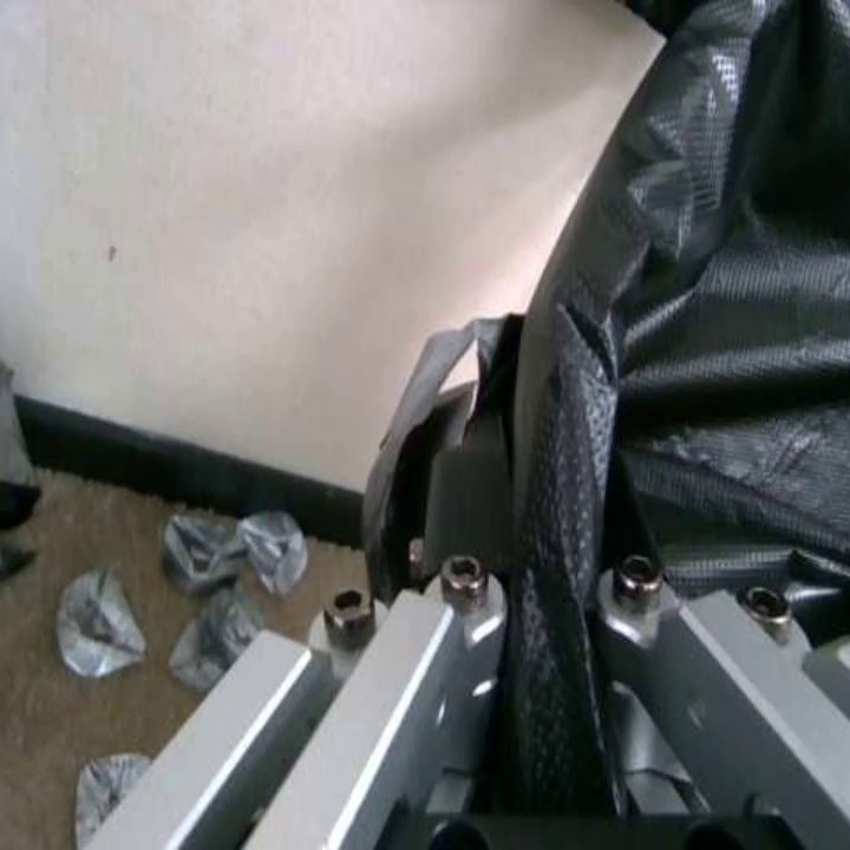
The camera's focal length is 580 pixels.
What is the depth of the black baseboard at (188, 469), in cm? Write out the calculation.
Physical span ≈ 4.4 cm
Edge pixels: (180, 501), (195, 446)
Apparent span = √((195 - 180)² + (501 - 446)²) = 57 px
Distance from the camera = focal length × physical span / apparent span = 580 × 4.4 / 57 = 44.8 cm
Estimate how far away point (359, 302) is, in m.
0.377
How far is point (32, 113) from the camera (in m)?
0.284
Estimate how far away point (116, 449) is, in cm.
42.0
